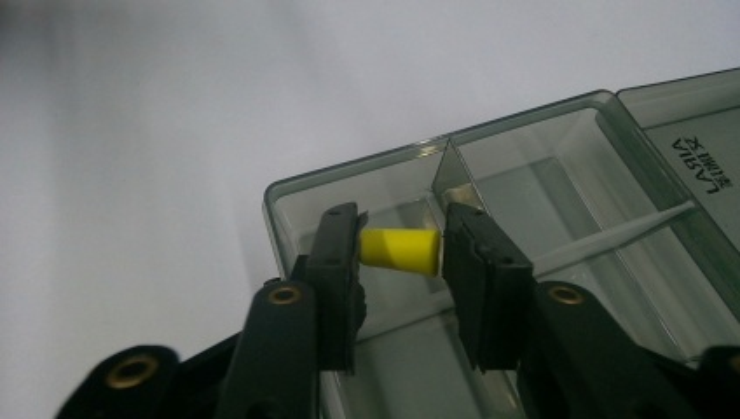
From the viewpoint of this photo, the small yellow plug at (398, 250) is 3.4 in away.
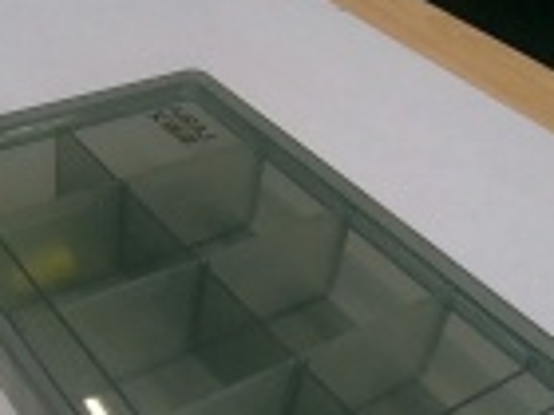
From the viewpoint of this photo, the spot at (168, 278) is 10.2 in away.
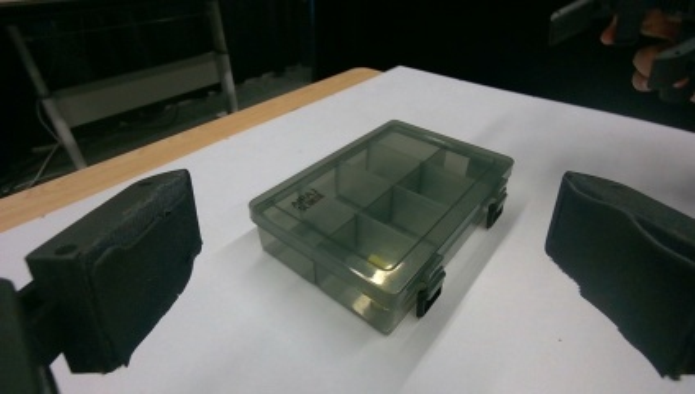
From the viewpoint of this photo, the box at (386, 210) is 11.7 in away.
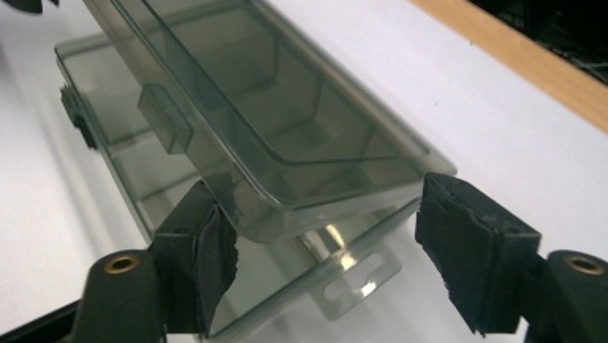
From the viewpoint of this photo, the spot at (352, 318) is 6.7 in away.
